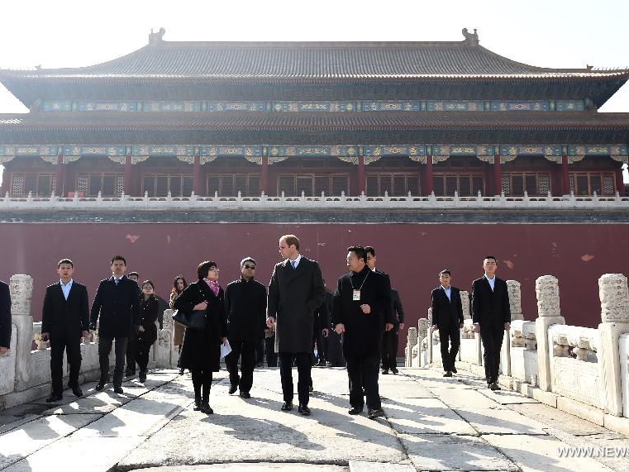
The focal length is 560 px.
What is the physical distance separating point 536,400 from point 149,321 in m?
4.51

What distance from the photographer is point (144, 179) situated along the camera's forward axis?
17394 mm

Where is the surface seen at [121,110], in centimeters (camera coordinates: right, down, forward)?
(-640, -415, 1844)

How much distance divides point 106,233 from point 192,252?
7.78 ft

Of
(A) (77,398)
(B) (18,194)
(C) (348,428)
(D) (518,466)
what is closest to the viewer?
(D) (518,466)

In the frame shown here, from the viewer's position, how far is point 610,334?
4.18 metres

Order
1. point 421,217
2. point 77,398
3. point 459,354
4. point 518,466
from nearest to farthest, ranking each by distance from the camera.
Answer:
point 518,466
point 77,398
point 459,354
point 421,217

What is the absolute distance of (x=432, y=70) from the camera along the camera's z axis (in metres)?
20.4

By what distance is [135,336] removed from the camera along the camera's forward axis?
5.76 metres

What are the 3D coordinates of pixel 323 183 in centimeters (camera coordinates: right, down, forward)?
(28, -162, 1733)

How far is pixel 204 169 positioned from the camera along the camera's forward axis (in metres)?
17.3

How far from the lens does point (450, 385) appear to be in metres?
6.12

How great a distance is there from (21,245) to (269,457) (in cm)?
1389

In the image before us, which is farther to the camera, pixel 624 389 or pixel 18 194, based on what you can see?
pixel 18 194

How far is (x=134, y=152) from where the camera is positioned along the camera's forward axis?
16878 mm

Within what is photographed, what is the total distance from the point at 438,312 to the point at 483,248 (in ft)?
25.9

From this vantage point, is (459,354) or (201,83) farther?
(201,83)

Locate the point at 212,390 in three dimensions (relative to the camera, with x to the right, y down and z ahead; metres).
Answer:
(-1.04, 1.56, 5.65)

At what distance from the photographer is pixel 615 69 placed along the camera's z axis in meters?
17.9

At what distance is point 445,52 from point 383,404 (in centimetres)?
1981

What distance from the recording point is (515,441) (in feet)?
11.3

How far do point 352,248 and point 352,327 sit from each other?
61 centimetres

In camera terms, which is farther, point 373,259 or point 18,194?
point 18,194
